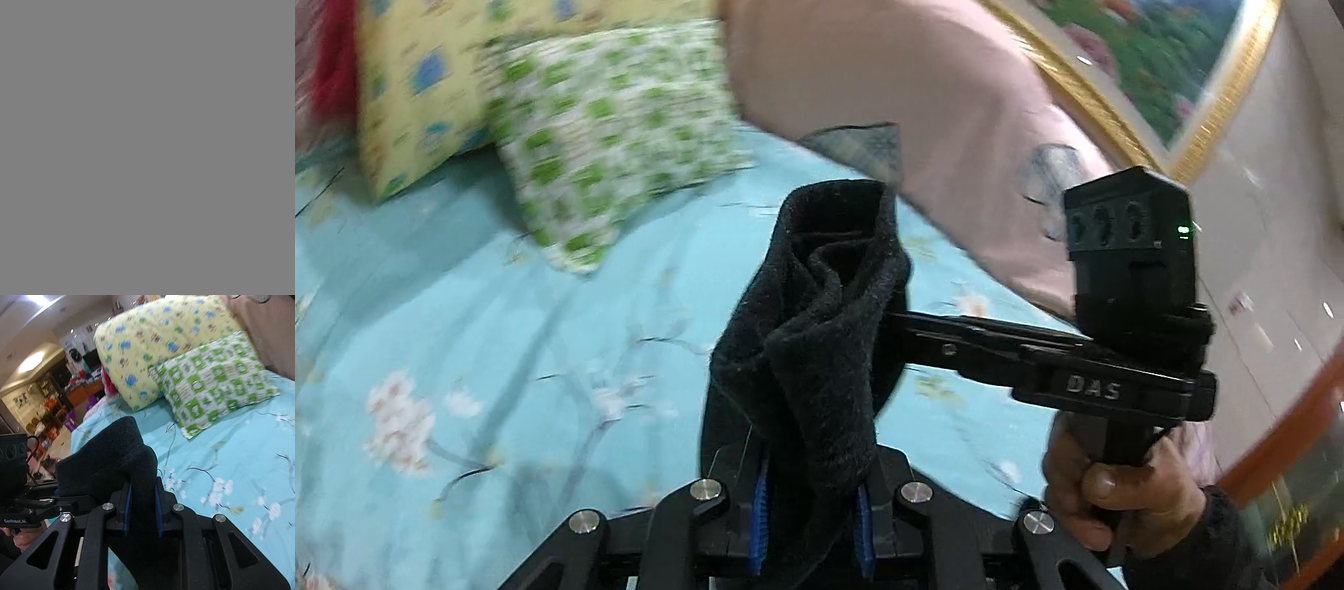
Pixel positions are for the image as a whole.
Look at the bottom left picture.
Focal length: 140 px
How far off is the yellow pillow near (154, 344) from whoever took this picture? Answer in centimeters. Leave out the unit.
34.3
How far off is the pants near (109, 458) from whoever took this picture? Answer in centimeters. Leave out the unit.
11.0
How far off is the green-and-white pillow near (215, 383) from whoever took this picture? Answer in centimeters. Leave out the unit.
30.4
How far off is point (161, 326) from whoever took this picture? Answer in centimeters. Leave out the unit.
31.8
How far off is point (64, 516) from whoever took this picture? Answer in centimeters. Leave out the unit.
6.2
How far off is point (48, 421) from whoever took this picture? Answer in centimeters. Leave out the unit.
349.4
